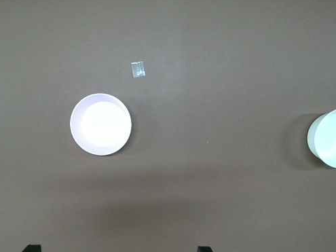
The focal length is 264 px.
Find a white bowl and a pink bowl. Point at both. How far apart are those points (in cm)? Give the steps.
White bowl: at (331, 138), depth ≈ 52.6 cm
Pink bowl: at (100, 123), depth ≈ 54.8 cm
Difference in the image plane ≈ 47.1 cm
Depth difference = 54.8 - 52.6 = 2.2 cm
Straight-line distance = √(difference in the image plane² + depth difference²) = √(47.1² + 2.2²) = 47.2 cm
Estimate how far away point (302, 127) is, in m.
0.537
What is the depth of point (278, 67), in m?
0.524
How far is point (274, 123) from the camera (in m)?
0.538
